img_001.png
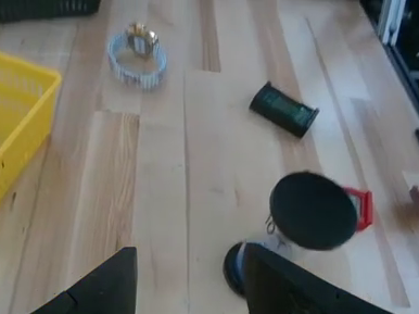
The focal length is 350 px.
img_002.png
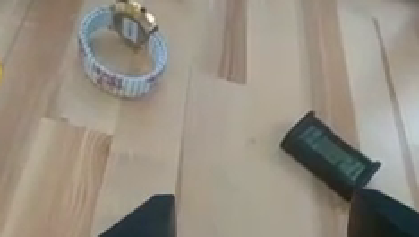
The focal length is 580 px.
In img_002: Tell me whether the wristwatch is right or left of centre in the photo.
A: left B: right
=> A
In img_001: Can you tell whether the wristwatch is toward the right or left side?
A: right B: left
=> B
